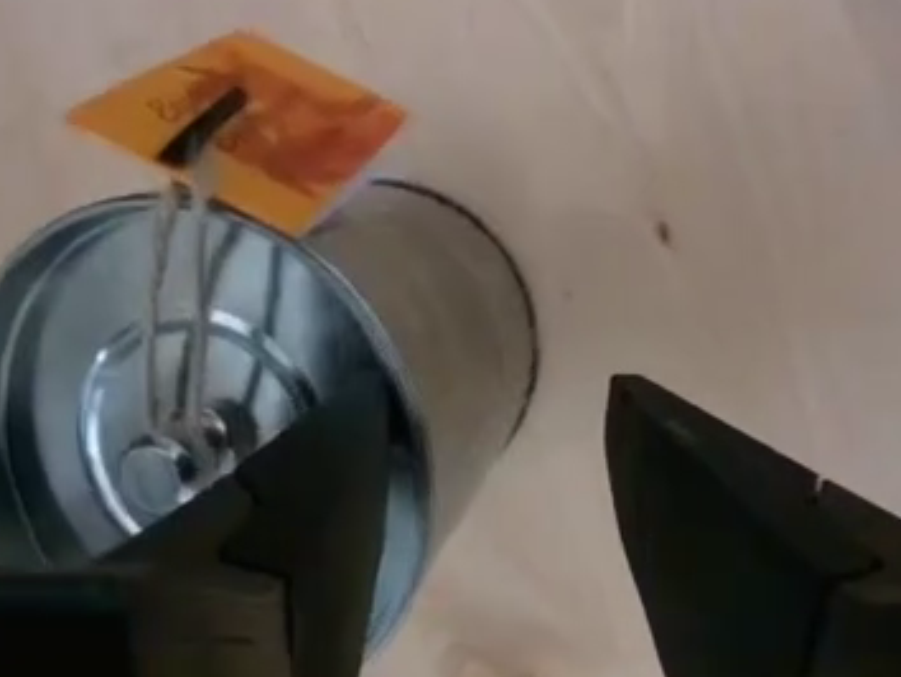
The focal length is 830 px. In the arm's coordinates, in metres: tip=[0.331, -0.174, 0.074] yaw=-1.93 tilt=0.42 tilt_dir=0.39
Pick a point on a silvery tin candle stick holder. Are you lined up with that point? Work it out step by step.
Silvery tin candle stick holder: pixel (209, 385)
Where the gripper would land: (569, 334)
Offset right in the image ≈ -0.041 m
Offset up in the image ≈ 0.002 m
Image right, in the arm's axes = (cos(yaw), sin(yaw)) = (cos(-1.93), sin(-1.93)) = (-0.352, -0.936)
Image up, in the arm's axes = (-sin(yaw), cos(yaw)) = (0.936, -0.352)
Move = offset right · image right + offset up · image up = -0.041 · (-0.352, -0.936) + 0.002 · (0.936, -0.352) = (0.016, 0.038) m
Goal = tip + move = (0.331, -0.174) + (0.016, 0.038) = (0.347, -0.136) m
Distance to move = √(0.016² + 0.038²) = 0.041 m
Lined up (within 0.02 m)? 0.041 ≥ 0.02, so no
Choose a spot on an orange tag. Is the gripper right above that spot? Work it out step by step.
Orange tag: pixel (240, 125)
Where the gripper would land: (569, 334)
Offset right in the image ≈ -0.037 m
Offset up in the image ≈ 0.039 m
Image right, in the arm's axes = (cos(yaw), sin(yaw)) = (cos(-1.93), sin(-1.93)) = (-0.352, -0.936)
Image up, in the arm's axes = (-sin(yaw), cos(yaw)) = (0.936, -0.352)
Move = offset right · image right + offset up · image up = -0.037 · (-0.352, -0.936) + 0.039 · (0.936, -0.352) = (0.050, 0.021) m
Goal = tip + move = (0.331, -0.174) + (0.050, 0.021) = (0.381, -0.153) m
Distance to move = √(0.050² + 0.021²) = 0.054 m
Lined up (within 0.02 m)? 0.054 ≥ 0.02, so no
